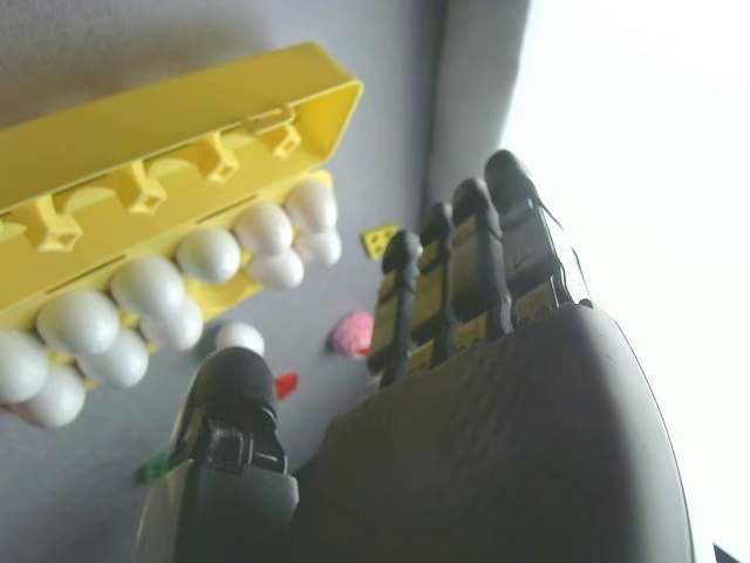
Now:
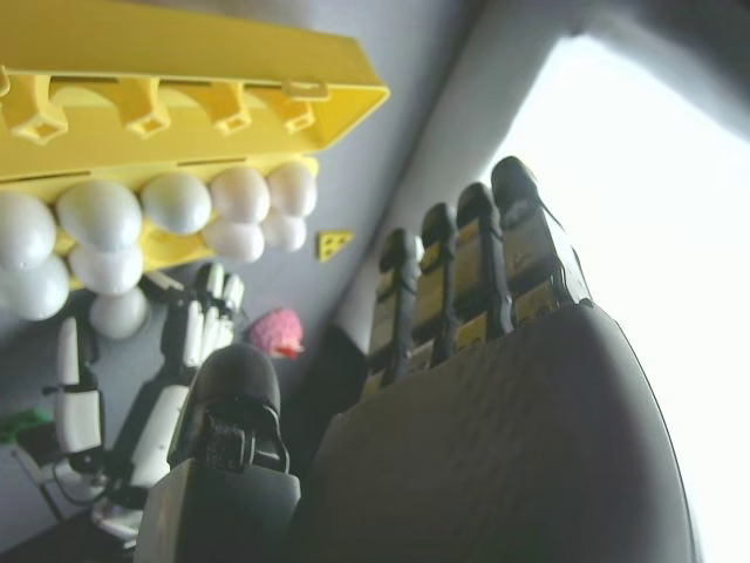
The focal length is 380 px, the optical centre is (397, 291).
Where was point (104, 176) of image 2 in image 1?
[139, 253]
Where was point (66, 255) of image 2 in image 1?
[137, 326]
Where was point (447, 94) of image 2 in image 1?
[447, 49]
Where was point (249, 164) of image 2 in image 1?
[262, 199]
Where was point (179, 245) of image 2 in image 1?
[231, 288]
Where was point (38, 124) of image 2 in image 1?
[57, 237]
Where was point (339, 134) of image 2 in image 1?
[335, 139]
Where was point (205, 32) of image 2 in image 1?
[160, 101]
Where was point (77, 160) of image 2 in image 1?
[110, 248]
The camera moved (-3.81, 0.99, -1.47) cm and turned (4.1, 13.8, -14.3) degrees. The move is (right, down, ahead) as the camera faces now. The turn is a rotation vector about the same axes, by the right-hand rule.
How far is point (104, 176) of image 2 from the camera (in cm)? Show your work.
In image 1: (139, 253)
Lens distortion: small
Without the rotation = (139, 253) rotated by (-4.1, -13.8, 14.3) degrees = (1, 186)
Shift in x = 1 − 104 = -103 px
Pixels from centre = 1 − 397 = -396 px
Depth = (focal length × move right − pixels from centre × move ahead) / shift = (380 × (-3.81) − (-396) × (-1.47)) / (-103) = (-1447.8 − 582.12) / (-103) = -2029.92 / (-103) = 19.7 cm
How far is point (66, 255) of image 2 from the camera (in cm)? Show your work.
In image 1: (137, 326)
Lens distortion: small
Without the rotation = (137, 326) rotated by (-4.1, -13.8, 14.3) degrees = (-33, 270)
Shift in x = -33 − 66 = -99 px
Pixels from centre = -33 − 397 = -430 px
Depth = (focal length × move right − pixels from centre × move ahead) / shift = (380 × (-3.81) − (-430) × (-1.47)) / (-99) = (-1447.8 − 632.1) / (-99) = -2079.9 / (-99) = 21.0 cm
